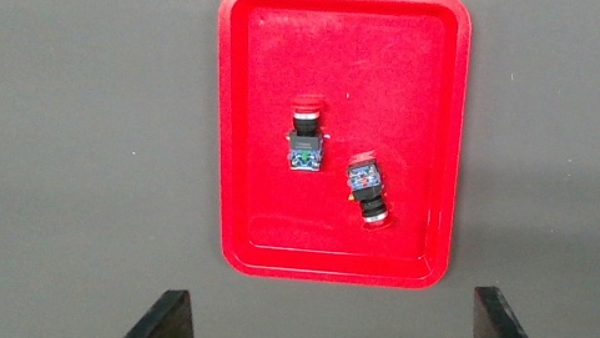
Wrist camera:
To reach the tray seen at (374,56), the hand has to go right.
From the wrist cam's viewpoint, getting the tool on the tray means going up.
